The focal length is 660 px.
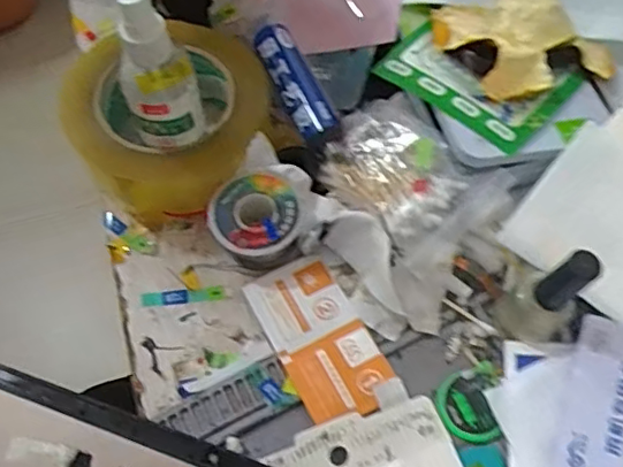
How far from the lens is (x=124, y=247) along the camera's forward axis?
1.305 feet

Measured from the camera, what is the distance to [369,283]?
0.37 metres

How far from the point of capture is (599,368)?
33.1 cm

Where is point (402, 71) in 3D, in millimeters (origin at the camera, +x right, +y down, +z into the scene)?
(54, -95, 388)

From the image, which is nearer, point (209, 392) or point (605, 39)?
point (209, 392)

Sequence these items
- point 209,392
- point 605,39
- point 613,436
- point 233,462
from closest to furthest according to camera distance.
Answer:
point 233,462, point 613,436, point 209,392, point 605,39

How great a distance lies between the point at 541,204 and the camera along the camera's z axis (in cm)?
36.1

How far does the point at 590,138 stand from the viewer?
0.36m

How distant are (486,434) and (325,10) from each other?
0.31m

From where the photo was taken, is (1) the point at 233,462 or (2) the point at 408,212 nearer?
(1) the point at 233,462

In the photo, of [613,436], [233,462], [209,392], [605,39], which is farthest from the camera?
[605,39]

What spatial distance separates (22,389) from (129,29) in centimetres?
17.7

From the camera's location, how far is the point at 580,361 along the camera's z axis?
334mm

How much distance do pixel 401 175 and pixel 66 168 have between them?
3.550 ft

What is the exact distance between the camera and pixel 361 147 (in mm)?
390

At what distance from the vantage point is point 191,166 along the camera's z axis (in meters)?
0.38

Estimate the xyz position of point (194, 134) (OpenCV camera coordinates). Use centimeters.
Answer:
(-6.7, -5.6, 37.4)

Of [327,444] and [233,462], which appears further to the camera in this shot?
[327,444]

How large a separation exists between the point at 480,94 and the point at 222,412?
231 millimetres

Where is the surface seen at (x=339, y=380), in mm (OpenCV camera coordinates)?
(15, 79, 349)

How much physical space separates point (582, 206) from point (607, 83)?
9.8 cm

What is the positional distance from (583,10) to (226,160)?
0.24 meters

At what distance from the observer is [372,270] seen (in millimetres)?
371
